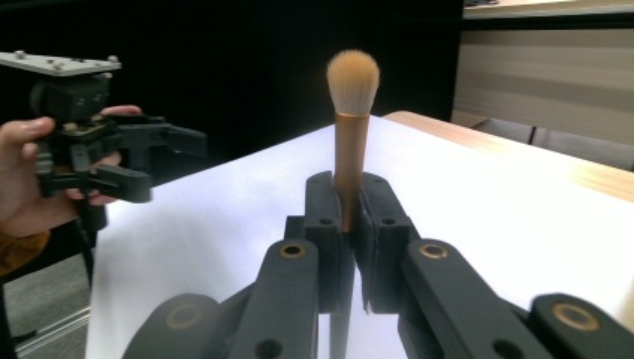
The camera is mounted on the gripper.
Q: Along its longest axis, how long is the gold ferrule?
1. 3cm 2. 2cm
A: 1
